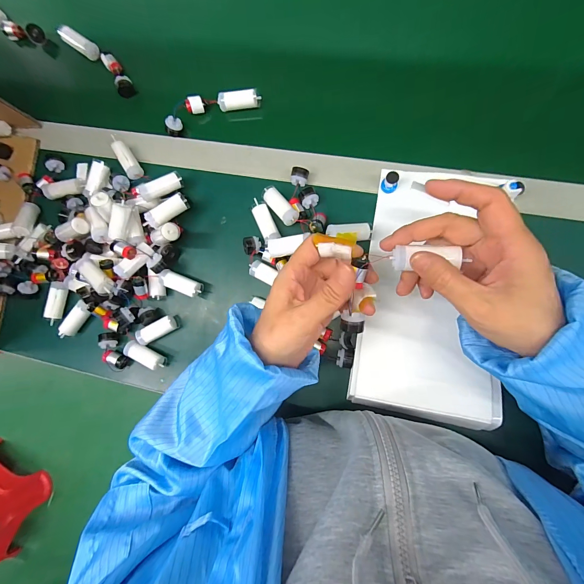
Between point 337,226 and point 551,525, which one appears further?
point 337,226

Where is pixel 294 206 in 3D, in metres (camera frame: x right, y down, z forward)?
(0.003, -0.103, 0.363)

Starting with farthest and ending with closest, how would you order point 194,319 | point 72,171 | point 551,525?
point 72,171, point 194,319, point 551,525

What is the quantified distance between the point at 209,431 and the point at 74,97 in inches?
30.60

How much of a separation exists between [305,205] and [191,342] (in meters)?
0.23

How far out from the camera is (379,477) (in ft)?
0.69

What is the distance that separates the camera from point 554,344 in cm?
19.1

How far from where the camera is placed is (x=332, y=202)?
0.37 m

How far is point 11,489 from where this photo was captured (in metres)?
1.07

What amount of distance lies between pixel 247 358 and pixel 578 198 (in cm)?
41.1

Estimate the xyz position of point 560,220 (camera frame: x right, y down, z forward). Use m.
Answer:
(0.322, -0.086, 0.359)

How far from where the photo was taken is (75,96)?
0.65 m

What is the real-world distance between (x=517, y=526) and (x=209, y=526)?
20.7 cm

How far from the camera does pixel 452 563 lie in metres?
0.18

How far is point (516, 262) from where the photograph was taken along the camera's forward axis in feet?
0.64

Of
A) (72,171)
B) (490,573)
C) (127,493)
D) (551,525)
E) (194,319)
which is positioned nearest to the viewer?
(490,573)

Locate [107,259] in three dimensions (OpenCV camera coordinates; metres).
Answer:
(-0.228, -0.040, 0.370)

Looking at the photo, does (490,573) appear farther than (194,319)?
No

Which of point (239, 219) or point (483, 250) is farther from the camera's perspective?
point (239, 219)

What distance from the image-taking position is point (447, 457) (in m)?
0.23

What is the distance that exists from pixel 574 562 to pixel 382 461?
4.32 inches

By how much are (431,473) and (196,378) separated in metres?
0.20

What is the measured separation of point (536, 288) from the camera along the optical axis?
19.3 centimetres
